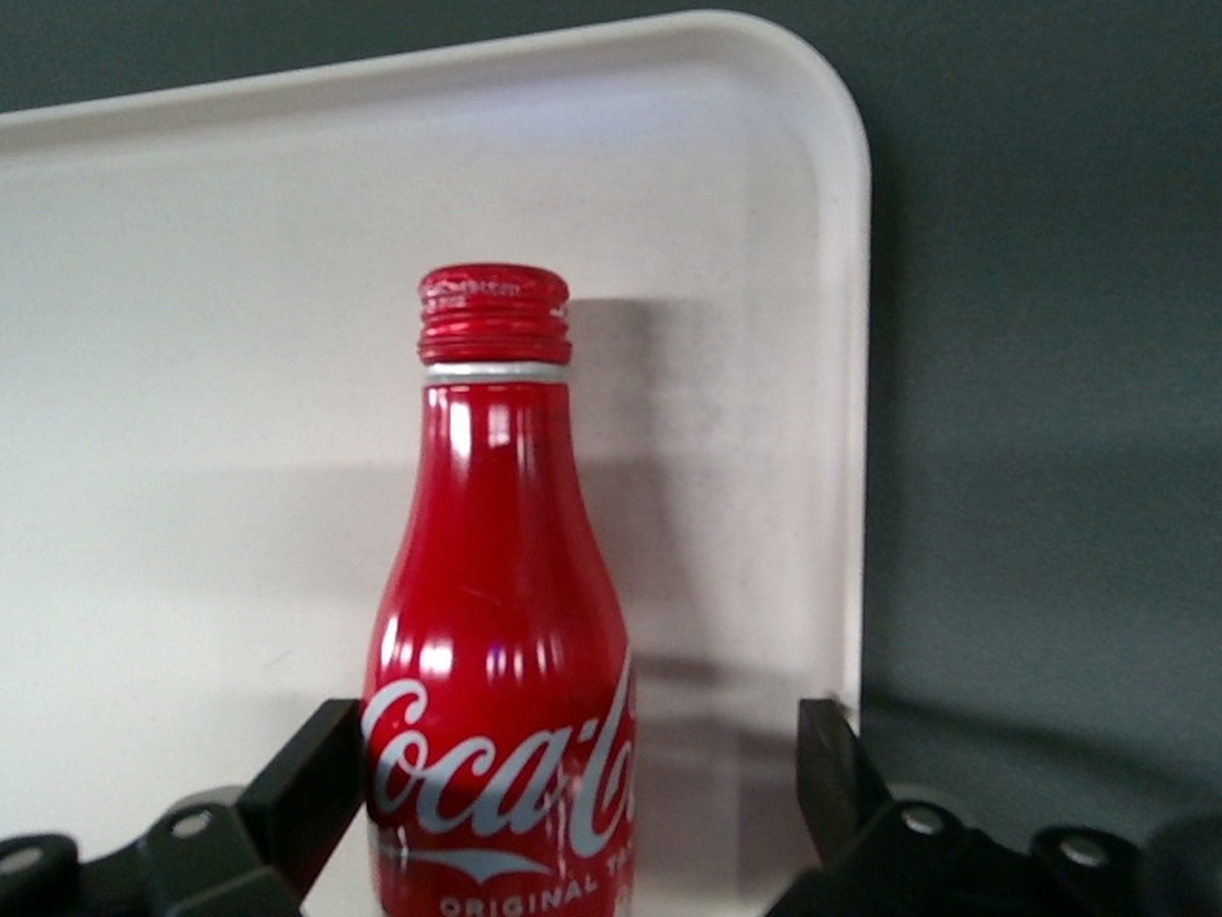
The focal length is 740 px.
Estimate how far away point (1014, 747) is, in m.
0.155
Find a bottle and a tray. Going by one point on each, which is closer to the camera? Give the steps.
Bottle: at (495, 652), depth ≈ 12.5 cm
Tray: at (193, 384), depth ≈ 20.4 cm
Depths: 12.5 < 20.4
Closer to the camera: bottle
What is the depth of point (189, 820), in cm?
9.8
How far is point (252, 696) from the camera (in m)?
0.202
